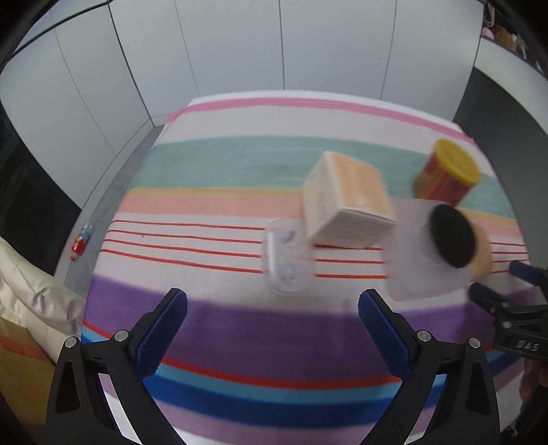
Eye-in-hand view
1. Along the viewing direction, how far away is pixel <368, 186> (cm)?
The z-distance from the camera to pixel <368, 186> is 12.6 centimeters.
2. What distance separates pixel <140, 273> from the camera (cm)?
Pixel <140, 273> lies at roughly 15.6 centimeters from the camera.
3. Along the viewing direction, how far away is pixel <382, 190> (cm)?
The distance from the camera to pixel <382, 190> is 13.0 centimeters.
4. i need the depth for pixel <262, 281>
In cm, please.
As far as I can tell, pixel <262, 281> is 15.0 centimeters from the camera.
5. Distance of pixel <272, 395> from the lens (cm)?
Pixel <272, 395> appears at a camera distance of 10.8 centimeters.
